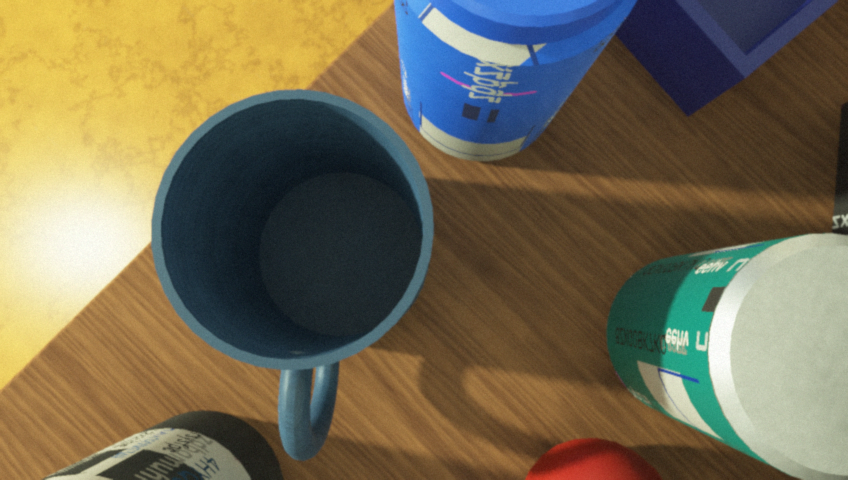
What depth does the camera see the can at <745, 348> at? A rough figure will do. 18 centimetres
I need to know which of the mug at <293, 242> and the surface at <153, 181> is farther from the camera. the surface at <153, 181>
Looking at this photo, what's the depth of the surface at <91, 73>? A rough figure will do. 108 centimetres
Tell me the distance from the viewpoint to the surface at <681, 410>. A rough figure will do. 22 centimetres
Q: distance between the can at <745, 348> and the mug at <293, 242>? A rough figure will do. 19 centimetres
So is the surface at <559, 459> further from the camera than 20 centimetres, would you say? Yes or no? yes
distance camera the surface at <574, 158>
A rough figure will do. 29 centimetres
